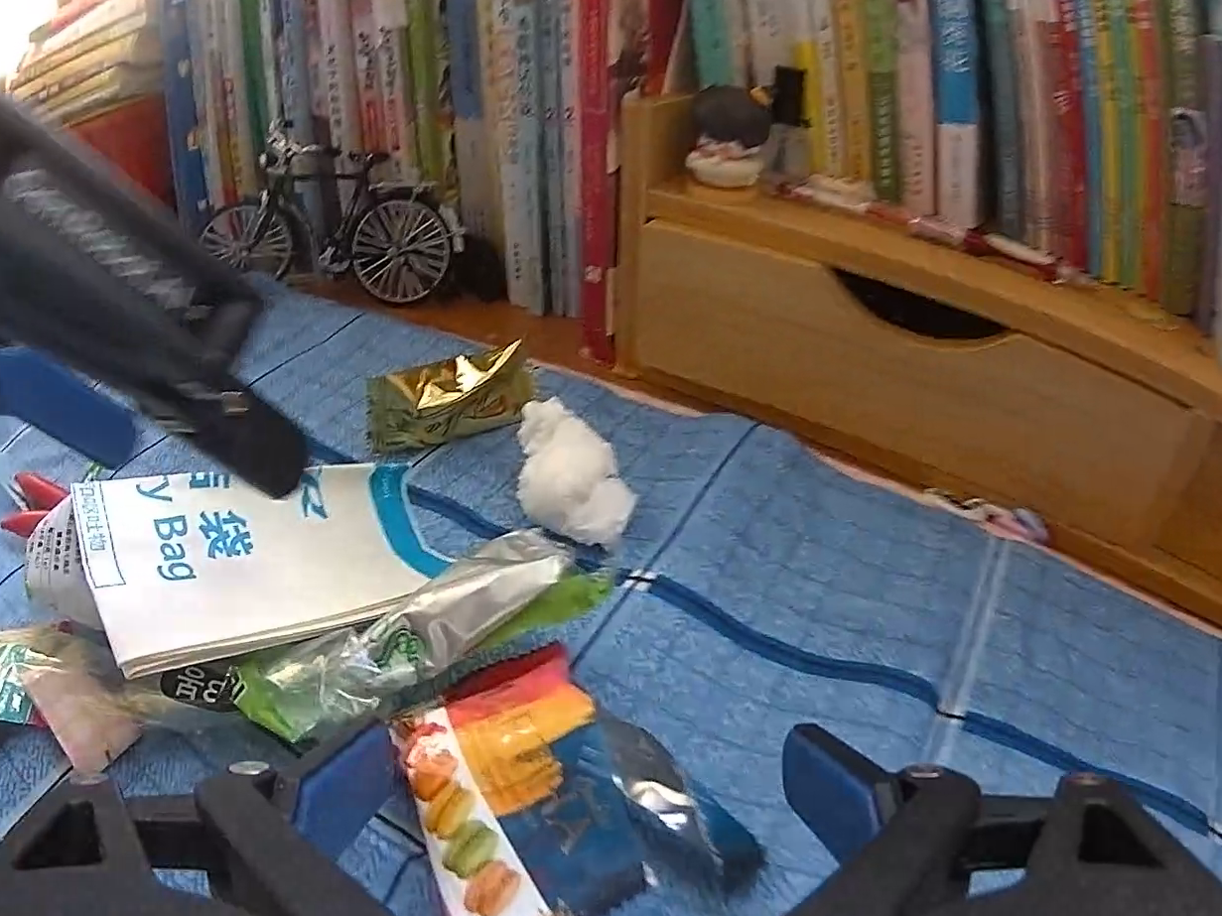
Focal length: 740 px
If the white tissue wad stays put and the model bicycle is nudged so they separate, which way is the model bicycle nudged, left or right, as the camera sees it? left
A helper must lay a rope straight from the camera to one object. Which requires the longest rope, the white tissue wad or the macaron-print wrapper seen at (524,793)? the white tissue wad
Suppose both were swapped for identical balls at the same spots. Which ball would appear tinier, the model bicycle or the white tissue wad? the model bicycle
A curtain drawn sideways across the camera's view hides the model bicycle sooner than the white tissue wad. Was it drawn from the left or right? left
